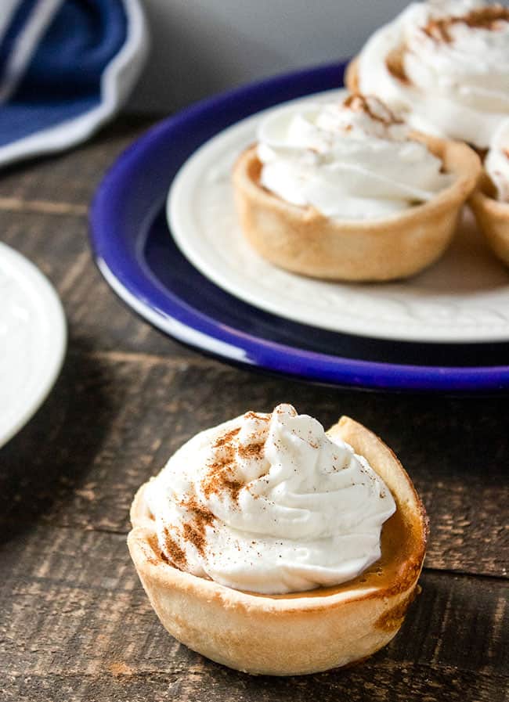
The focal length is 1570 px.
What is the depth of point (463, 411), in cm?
49.9
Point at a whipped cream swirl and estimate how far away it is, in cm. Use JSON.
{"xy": [269, 505], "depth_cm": 39.8}
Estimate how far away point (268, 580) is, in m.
0.39
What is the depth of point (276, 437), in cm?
40.7
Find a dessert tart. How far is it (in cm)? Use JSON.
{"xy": [301, 610], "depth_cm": 38.2}
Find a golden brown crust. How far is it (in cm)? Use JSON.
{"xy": [294, 614], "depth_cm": 38.2}
